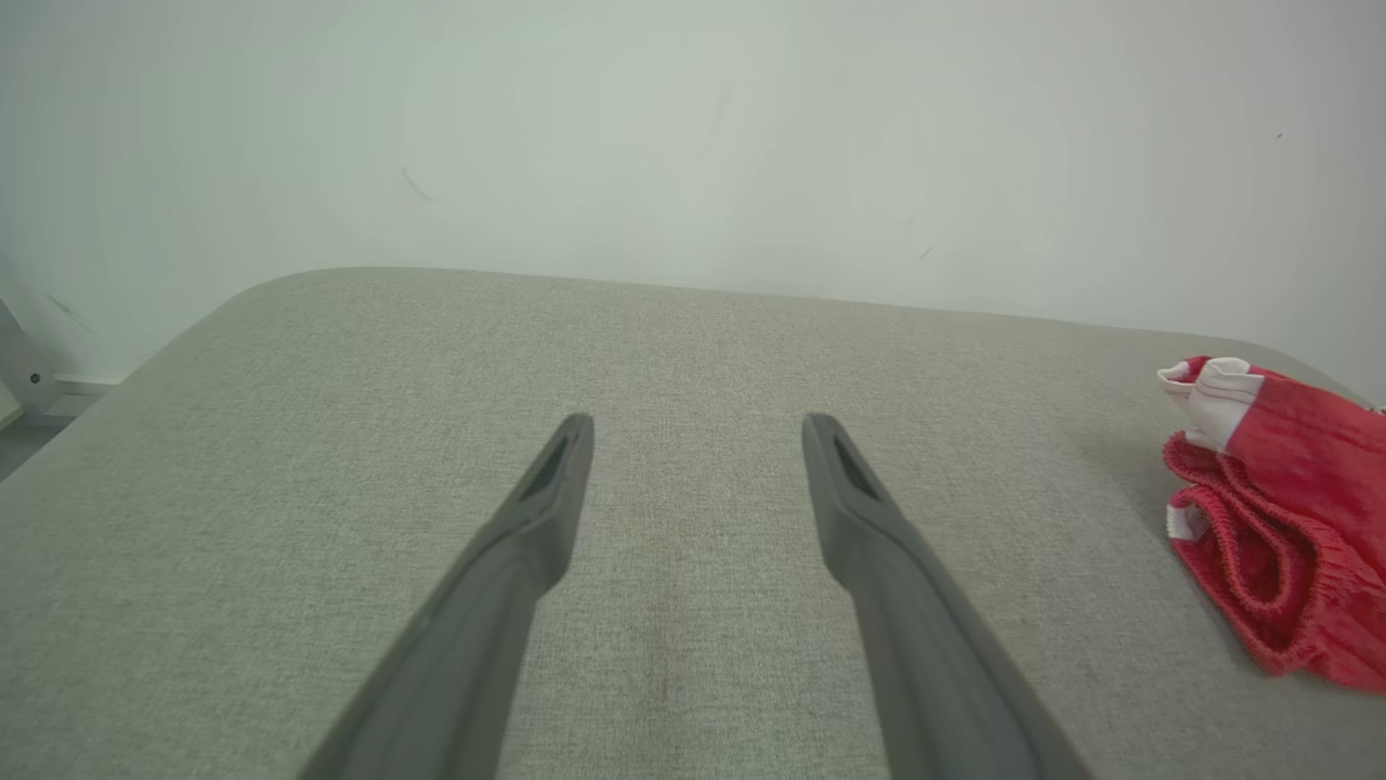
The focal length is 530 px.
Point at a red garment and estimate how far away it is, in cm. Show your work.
Position in the image: (1278, 456)
Endpoints: (1272, 372), (1272, 674)
Span in the image = 674 − 372 = 302 px
Real span ≈ 12.8 cm
Depth = focal length × real span / span in the image = 530 × 12.8 / 302 = 22.5 cm
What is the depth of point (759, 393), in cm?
31.5
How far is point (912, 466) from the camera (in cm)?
27.7
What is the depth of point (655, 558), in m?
0.221
